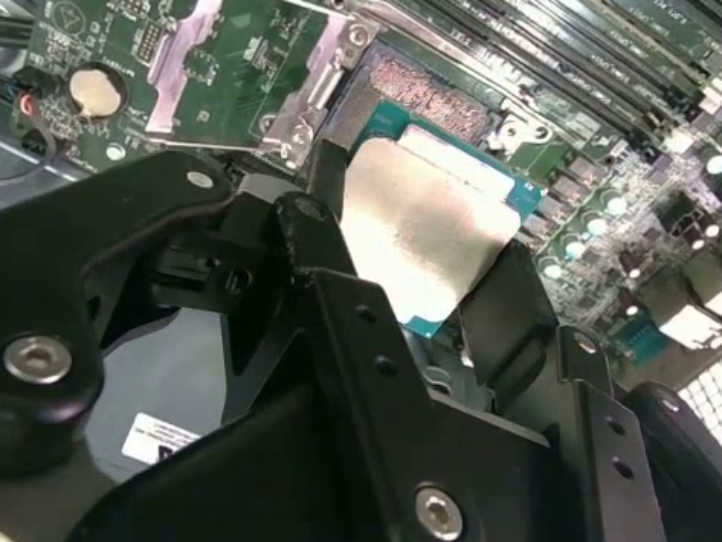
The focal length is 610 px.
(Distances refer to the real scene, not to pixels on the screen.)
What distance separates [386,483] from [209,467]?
0.73 inches

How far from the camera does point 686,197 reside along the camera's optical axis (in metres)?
0.251

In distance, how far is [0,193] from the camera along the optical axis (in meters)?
0.235

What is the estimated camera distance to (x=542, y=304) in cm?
12.9

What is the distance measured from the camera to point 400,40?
8.72 inches

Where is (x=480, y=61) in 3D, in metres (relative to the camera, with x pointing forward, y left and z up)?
(0.226, -0.045, 0.080)

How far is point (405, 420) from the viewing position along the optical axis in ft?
0.234

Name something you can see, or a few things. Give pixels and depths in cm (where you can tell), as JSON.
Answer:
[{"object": "socket", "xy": [408, 93]}, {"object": "cpu", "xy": [423, 231], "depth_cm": 14.3}]

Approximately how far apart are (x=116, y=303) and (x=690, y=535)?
9.8 centimetres

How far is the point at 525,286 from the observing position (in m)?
0.133

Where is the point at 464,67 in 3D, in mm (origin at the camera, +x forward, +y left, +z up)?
(227, -40, 77)

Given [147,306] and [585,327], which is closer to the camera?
[147,306]

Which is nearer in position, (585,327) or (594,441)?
(594,441)

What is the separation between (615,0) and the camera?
20.9 centimetres

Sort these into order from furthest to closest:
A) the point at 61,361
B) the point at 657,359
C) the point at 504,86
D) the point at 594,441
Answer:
1. the point at 657,359
2. the point at 504,86
3. the point at 594,441
4. the point at 61,361

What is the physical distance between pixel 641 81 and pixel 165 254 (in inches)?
7.80

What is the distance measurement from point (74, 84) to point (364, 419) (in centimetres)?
22.2

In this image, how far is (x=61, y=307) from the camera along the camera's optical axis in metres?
0.068
